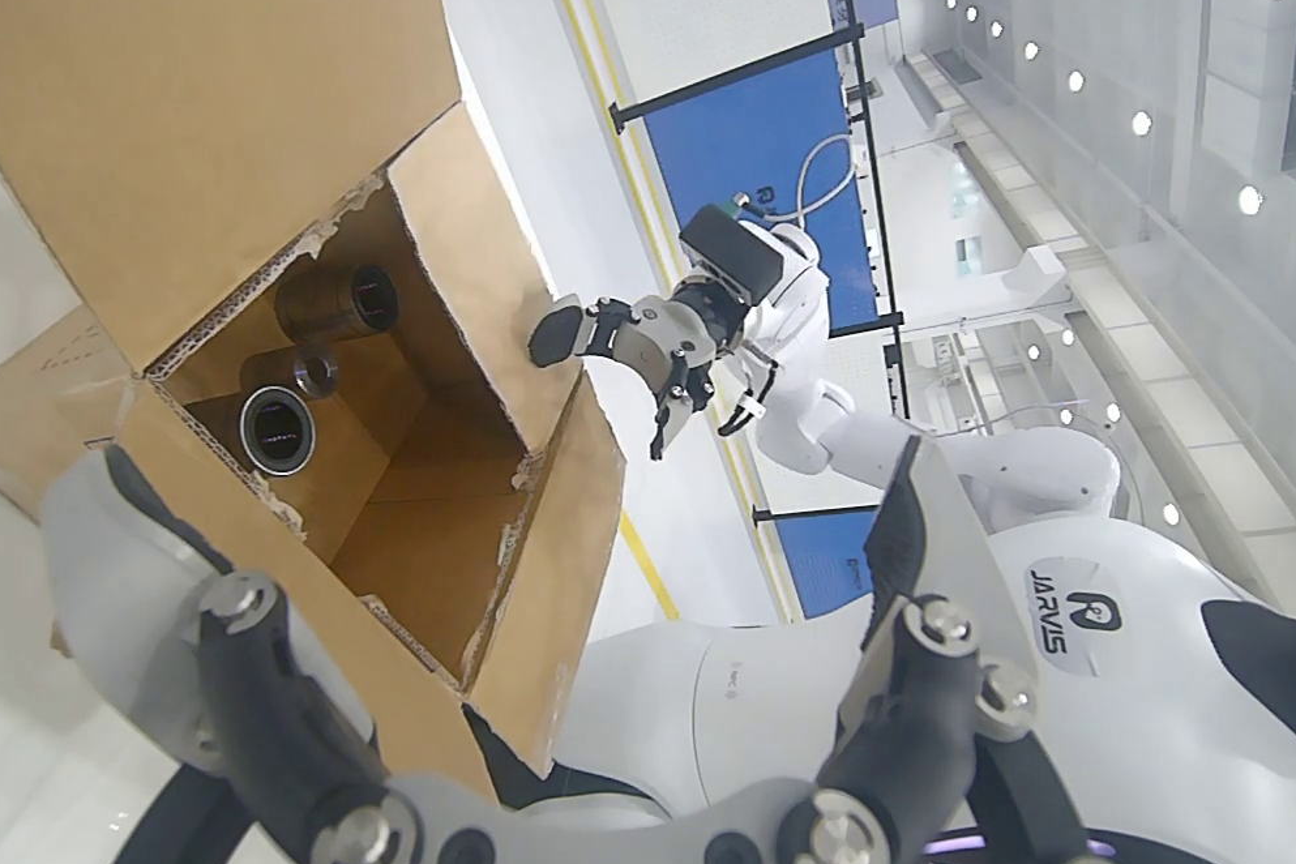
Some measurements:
[INFO] the cylinder located at x=324, y=302 real width: 5 centimetres
[INFO] length estimate for the cylinder located at x=324, y=302: 8 centimetres
[INFO] distance camera to the box located at x=219, y=95: 22 centimetres
[INFO] depth to the cylinder located at x=324, y=302: 42 centimetres
